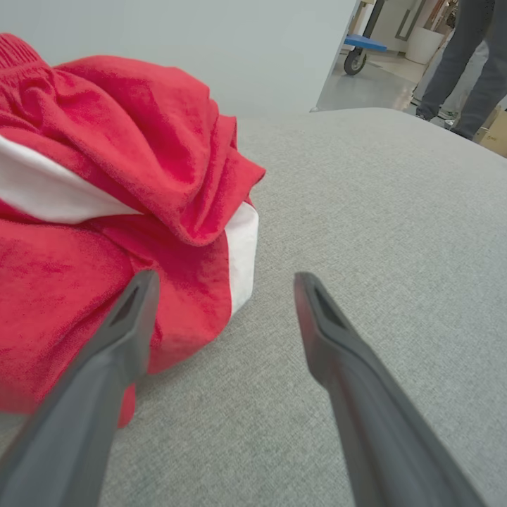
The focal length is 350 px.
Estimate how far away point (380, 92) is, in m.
2.690
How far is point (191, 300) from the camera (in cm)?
15.7
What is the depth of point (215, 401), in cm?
17.0
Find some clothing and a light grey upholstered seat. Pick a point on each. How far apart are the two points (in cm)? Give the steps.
Clothing: at (46, 178), depth ≈ 12.0 cm
Light grey upholstered seat: at (443, 241), depth ≈ 33.8 cm
Offset across the image ≈ 28.7 cm
Depth offset = 33.8 - 12.0 = 21.8 cm
Straight-line distance = √(offset across the image² + depth offset²) = √(28.7² + 21.8²) = 36.0 cm
